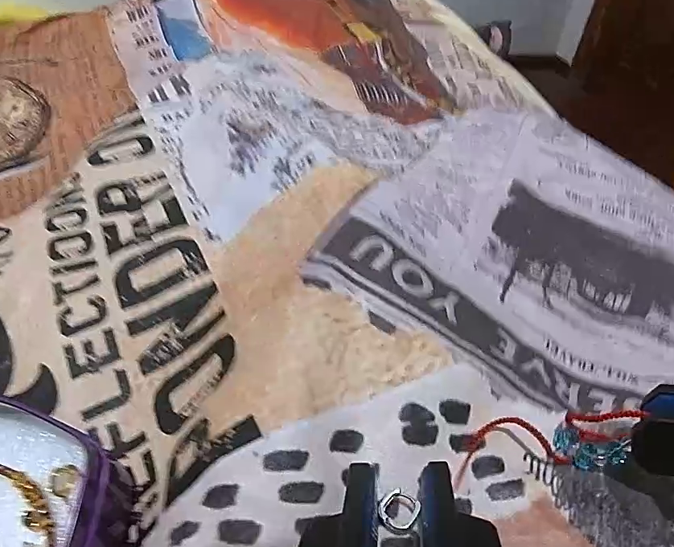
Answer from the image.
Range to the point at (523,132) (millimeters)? 305 mm
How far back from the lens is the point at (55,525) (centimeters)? 11.8 cm
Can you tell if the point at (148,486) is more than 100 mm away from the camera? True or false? true
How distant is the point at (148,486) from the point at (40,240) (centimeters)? 13.6 cm
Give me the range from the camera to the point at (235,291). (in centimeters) 18.9 cm
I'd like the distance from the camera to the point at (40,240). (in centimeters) 21.1 cm
